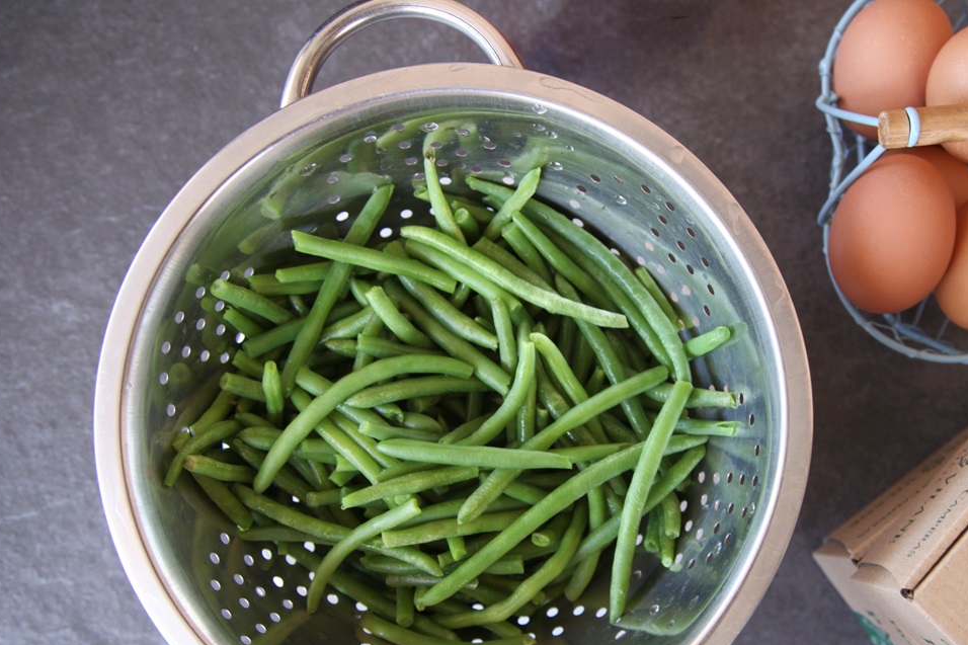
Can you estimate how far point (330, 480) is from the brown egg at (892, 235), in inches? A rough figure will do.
About 8 in
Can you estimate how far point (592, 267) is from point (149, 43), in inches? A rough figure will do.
About 9 in
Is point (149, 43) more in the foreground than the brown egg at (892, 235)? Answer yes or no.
No
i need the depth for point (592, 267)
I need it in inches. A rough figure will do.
About 14 in
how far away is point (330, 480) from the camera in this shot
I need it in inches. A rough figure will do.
About 13 in
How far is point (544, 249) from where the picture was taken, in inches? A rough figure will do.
About 13 in
